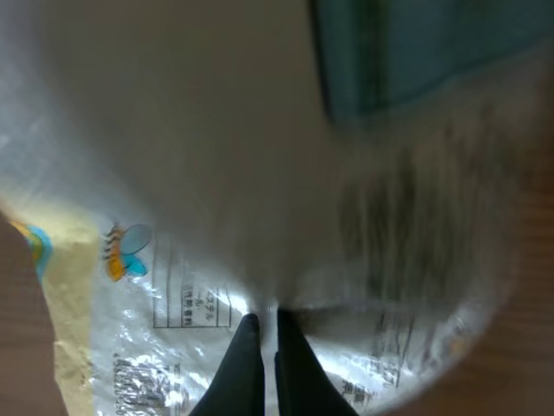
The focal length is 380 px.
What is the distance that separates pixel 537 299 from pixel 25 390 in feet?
0.78

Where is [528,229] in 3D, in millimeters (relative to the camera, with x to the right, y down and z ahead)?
(69, 6, 106)

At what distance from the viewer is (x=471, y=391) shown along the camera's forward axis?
16.1cm

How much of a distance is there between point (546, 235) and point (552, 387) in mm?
89

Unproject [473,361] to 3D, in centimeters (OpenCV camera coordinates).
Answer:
(7.6, 5.9, 14.8)

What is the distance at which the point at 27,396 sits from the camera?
19.7cm

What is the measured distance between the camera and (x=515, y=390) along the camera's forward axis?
15.9 cm

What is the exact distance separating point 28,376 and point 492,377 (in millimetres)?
214

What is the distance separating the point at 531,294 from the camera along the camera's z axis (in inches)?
4.80

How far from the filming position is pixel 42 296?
0.454ft

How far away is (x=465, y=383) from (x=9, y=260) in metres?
0.18

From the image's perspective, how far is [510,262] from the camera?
11.5cm

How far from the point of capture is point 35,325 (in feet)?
0.50

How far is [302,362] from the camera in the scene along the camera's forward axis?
0.07 m

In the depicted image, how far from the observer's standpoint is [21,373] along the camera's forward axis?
0.18 meters

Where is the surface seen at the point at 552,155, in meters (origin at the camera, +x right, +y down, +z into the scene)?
(0.066, -0.013, 0.092)
